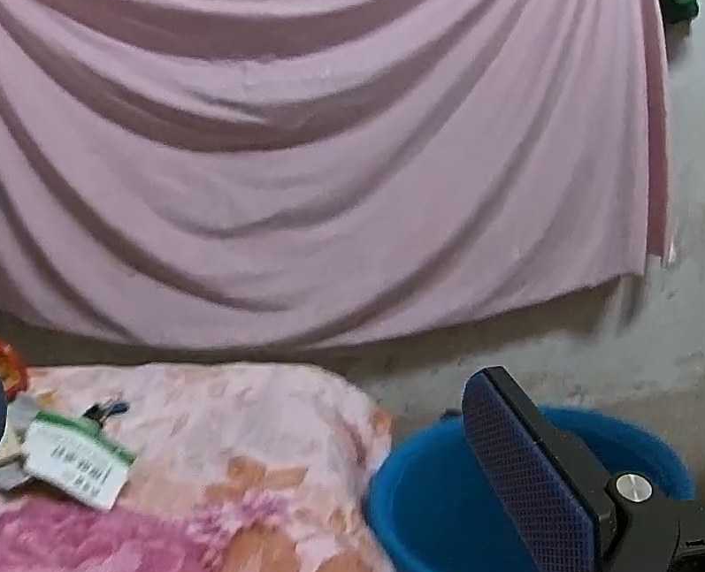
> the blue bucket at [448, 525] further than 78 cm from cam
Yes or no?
No
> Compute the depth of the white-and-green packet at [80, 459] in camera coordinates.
28.1 cm
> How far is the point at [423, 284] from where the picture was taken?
120.7 cm
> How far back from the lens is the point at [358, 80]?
111.3 cm
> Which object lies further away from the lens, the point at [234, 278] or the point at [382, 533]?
The point at [234, 278]
